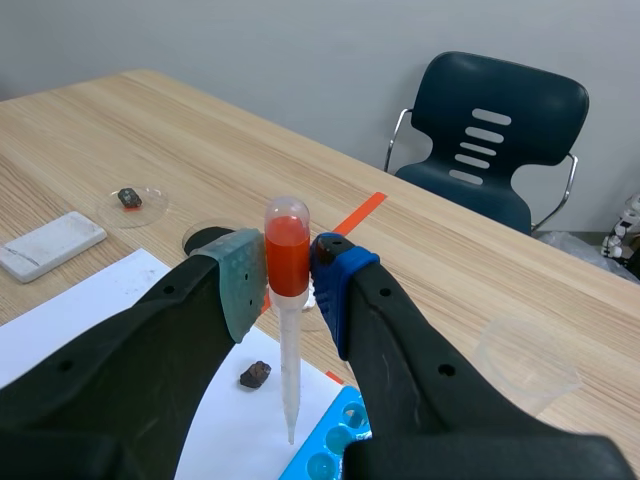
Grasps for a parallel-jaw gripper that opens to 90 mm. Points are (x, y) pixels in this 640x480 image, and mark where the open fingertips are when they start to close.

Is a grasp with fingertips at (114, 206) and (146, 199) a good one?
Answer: Yes

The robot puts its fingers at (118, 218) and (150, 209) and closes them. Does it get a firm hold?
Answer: No

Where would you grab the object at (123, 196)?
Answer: [[115, 208], [142, 195]]

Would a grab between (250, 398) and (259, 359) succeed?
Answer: Yes

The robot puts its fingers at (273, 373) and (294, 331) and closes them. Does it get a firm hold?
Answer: No

